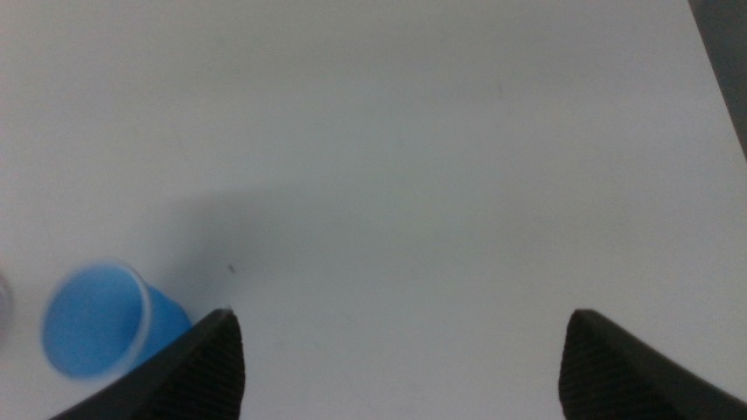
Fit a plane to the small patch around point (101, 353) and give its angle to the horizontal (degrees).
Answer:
83
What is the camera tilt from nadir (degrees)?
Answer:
25
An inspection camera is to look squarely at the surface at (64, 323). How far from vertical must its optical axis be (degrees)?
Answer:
78
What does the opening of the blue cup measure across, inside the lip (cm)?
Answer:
7
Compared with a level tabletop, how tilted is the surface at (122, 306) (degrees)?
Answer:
83
